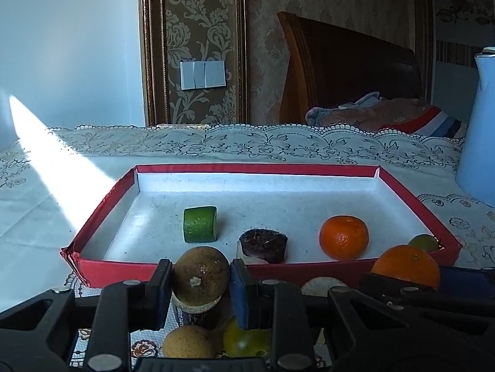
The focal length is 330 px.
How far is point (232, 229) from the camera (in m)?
0.31
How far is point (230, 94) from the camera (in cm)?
109.4
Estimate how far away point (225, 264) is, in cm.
14.6
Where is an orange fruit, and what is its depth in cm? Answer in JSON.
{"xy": [344, 236], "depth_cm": 24.4}
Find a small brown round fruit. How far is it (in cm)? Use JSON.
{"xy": [202, 269], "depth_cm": 14.2}
